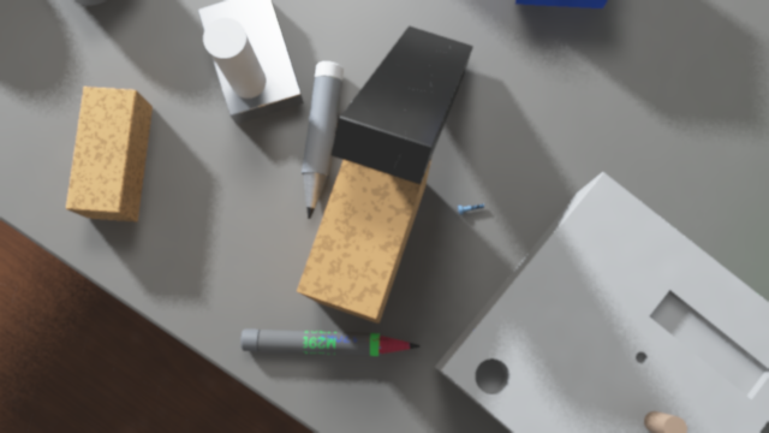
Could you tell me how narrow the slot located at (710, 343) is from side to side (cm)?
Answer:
1.9
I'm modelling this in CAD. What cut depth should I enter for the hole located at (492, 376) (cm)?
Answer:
2.1
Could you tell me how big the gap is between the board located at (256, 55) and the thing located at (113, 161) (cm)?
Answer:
4.9
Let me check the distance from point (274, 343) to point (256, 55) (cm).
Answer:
17.3
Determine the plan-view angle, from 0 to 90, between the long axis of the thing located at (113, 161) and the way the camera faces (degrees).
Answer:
8
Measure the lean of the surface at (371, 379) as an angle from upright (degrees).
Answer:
90
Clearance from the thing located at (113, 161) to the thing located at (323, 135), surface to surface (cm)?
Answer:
10.4
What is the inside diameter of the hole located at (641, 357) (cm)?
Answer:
0.6
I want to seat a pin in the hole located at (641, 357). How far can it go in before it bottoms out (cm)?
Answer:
0.6
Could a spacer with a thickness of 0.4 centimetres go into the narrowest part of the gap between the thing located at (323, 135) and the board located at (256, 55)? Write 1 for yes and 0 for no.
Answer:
1
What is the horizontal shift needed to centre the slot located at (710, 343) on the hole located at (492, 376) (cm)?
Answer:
11.9
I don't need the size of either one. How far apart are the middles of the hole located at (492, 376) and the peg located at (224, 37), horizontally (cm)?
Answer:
23.4
